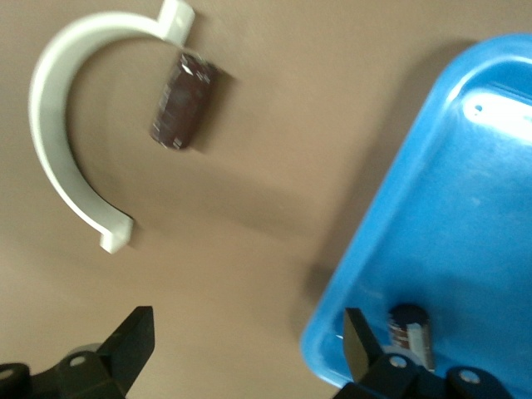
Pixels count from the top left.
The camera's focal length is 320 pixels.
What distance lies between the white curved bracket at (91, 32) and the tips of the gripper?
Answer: 22 cm.
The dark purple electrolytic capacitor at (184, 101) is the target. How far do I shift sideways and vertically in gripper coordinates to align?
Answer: 5 cm left; 12 cm up.
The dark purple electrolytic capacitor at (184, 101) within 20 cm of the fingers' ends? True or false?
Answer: True.
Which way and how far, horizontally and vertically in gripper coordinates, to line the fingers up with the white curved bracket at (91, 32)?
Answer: 11 cm left; 17 cm up.
